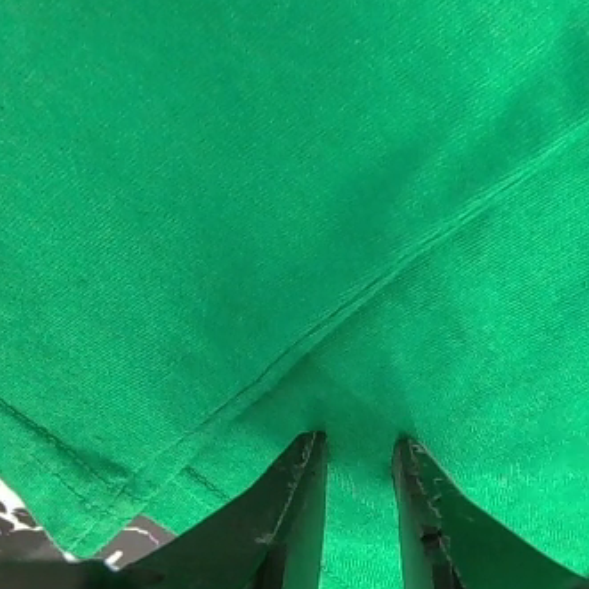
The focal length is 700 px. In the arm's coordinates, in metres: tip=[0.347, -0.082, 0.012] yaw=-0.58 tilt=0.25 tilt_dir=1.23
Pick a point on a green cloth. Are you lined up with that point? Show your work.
Green cloth: at (563, 207)
Where the gripper would land: (361, 440)
Gap right in the image ≈ 0.034 m
Gap up in the image ≈ 0.056 m
Image right, in the arm's axes = (cos(yaw), sin(yaw)) = (cos(-0.58), sin(-0.58)) = (0.836, -0.548)
Image up, in the arm's axes = (-sin(yaw), cos(yaw)) = (0.548, 0.836)
Move = gap right × image right + gap up × image up = 0.034 × (0.836, -0.548) + 0.056 × (0.548, 0.836) = (0.059, 0.028) m
New position = tip + move = (0.347, -0.082) + (0.059, 0.028) = (0.406, -0.054) m
Length of the move = √(0.059² + 0.028²) = 0.065 m
Lined up (within 0.02 m)? 0.065 ≥ 0.02, so no
